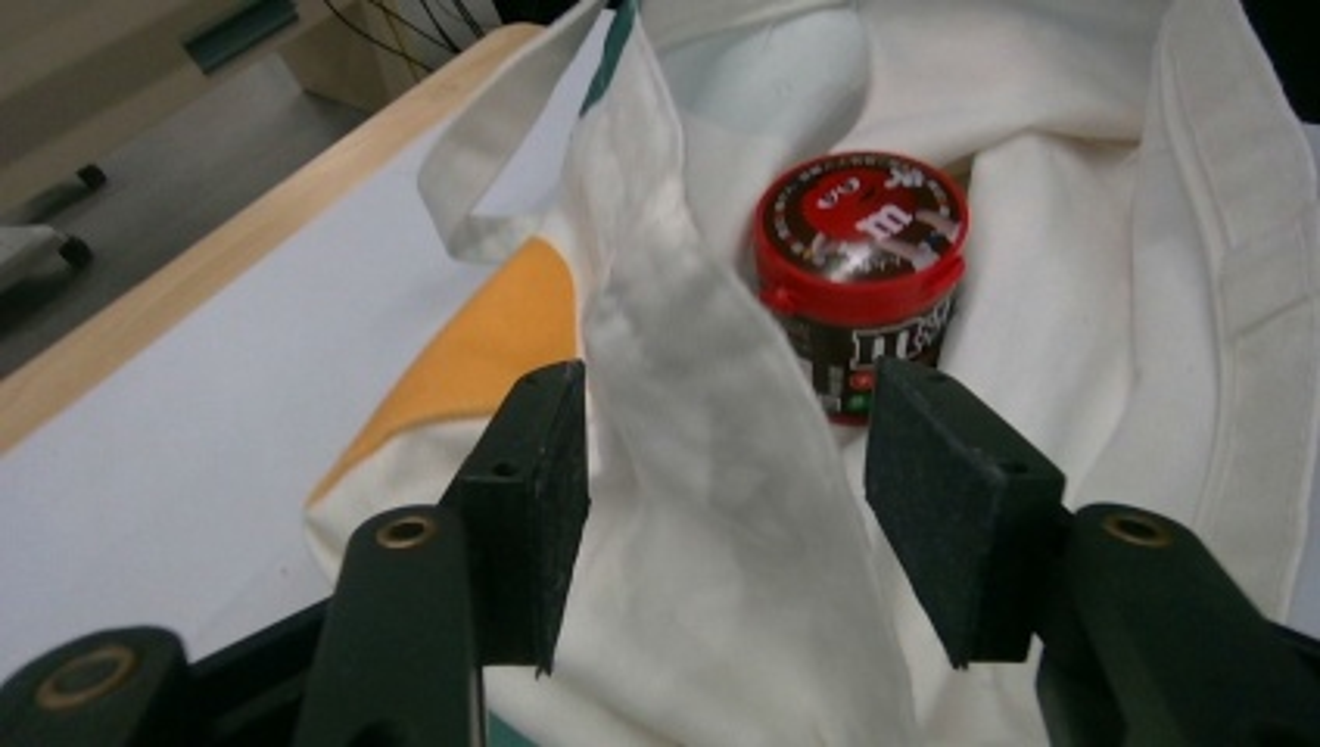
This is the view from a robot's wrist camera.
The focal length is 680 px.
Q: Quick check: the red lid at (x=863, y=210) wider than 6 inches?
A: no
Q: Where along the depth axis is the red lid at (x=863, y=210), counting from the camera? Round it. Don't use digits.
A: eight inches
